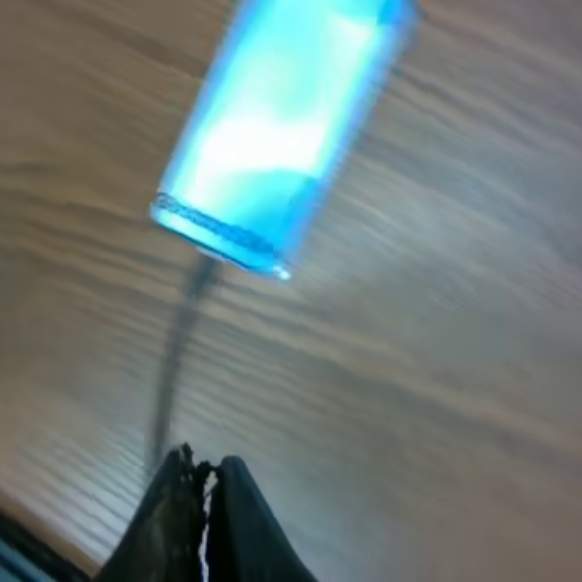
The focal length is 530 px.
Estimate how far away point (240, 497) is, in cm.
7.5
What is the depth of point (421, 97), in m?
0.26
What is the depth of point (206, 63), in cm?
29.0
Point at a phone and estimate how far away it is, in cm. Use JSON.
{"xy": [309, 50], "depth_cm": 26.9}
